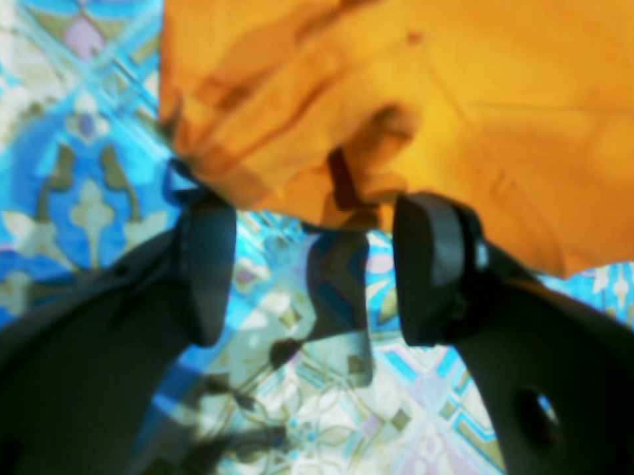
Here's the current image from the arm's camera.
Estimate the camera's range to pixel (x=486, y=129). Answer in millimetres.
139

Estimate the camera's range to pixel (x=368, y=404). Answer in millimetres.
139

Estimate the camera's range to pixel (x=606, y=128). Answer in millimetres.
165

Estimate the camera's range to pixel (x=182, y=450). Answer in millimetres.
120

Estimate the camera's range to pixel (x=15, y=187). Answer in millimetres.
108

Estimate the camera's range to pixel (x=123, y=394). Answer in millimetres.
76

Is it more than 60 mm from the camera to pixel (x=191, y=108)?
Yes.

What is the distance between pixel (x=15, y=187) and pixel (x=191, y=108), measured point to point? Answer in millimetres.
56

